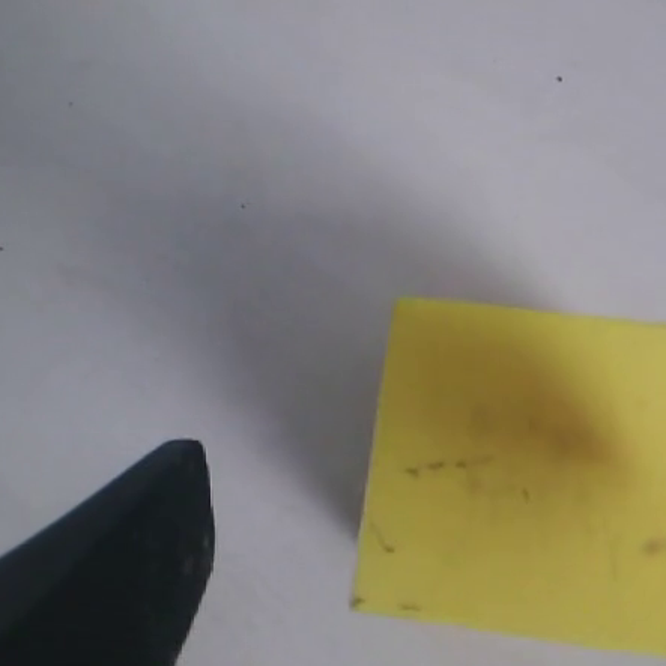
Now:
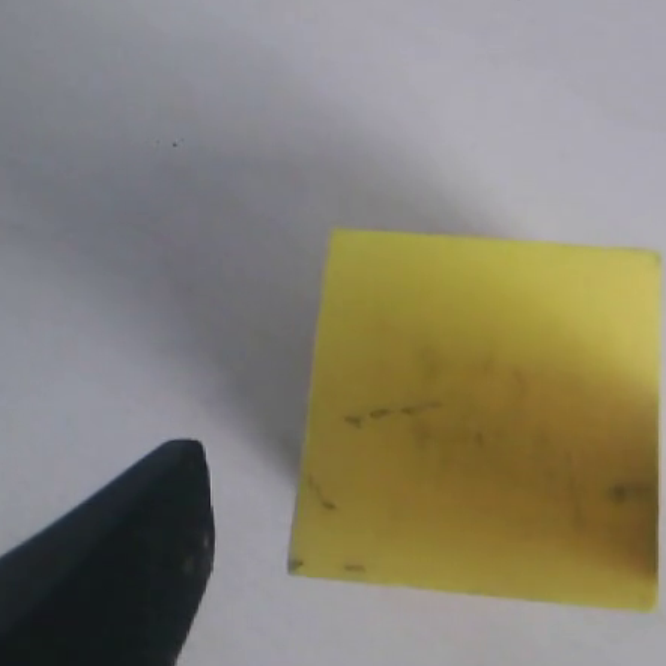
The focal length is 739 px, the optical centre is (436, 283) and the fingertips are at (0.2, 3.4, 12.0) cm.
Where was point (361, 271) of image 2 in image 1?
[422, 337]
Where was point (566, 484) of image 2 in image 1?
[602, 538]
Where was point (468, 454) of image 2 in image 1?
[515, 507]
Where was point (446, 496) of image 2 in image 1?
[494, 545]
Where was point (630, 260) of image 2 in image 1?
[665, 334]
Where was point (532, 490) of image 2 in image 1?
[572, 542]
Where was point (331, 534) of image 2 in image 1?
[390, 575]
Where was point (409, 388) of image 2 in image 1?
[463, 444]
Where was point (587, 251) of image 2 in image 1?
[625, 326]
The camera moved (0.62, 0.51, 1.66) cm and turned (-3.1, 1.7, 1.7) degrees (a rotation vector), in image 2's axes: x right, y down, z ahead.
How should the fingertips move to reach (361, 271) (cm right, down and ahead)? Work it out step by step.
Same point in image 1: (422, 337)
Lens distortion: small
Without the rotation = (422, 337) rotated by (3.1, -1.7, -1.7) degrees = (401, 298)
Disparity in x = 401 − 361 = 40 px
Pixels from centre = 401 − 436 = -35 px
Depth = (focal length × move right − pixels from centre × move ahead) / disparity = (739 × 0.62 − (-35) × 1.66) / 40 = (458.18 − (-58.1)) / 40 = 516.28 / 40 = 12.9 cm
Right of the camera = (x − centre x) × depth / focal length = (361 − 436) × 12.9 / 739 = -1.3 cm
Down from the camera = (y − centre y) × depth / focal length = (271 − 283) × 12.9 / 739 = -0.2 cm
From the fingertips = (right, down, depth) − fingertips = (-1.3, -0.2, 12.9) − (0.2, 3.4, 12.0) = (-1.5, -3.6, 0.9) cm
Would the fingertips close on that exact spot? no
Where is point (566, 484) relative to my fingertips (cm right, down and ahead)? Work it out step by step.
Same point in image 1: (602, 538)
Lens distortion: small
Without the rotation = (602, 538) rotated by (3.1, -1.7, -1.7) degrees = (583, 488)
Disparity in x = 583 − 566 = 17 px
Pixels from centre = 583 − 436 = 147 px
Depth = (focal length × move right − pixels from centre × move ahead) / disparity = (739 × 0.62 − 147 × 1.66) / 17 = (458.18 − 244.02) / 17 = 214.16 / 17 = 12.6 cm
Right of the camera = (x − centre x) × depth / focal length = (566 − 436) × 12.6 / 739 = 2.2 cm
Down from the camera = (y − centre y) × depth / focal length = (484 − 283) × 12.6 / 739 = 3.4 cm
From the fingertips = (right, down, depth) − fingertips = (2.2, 3.4, 12.6) − (0.2, 3.4, 12.0) = (2.0, 0.0, 0.6) cm
Would the fingertips close on that exact spot? maybe
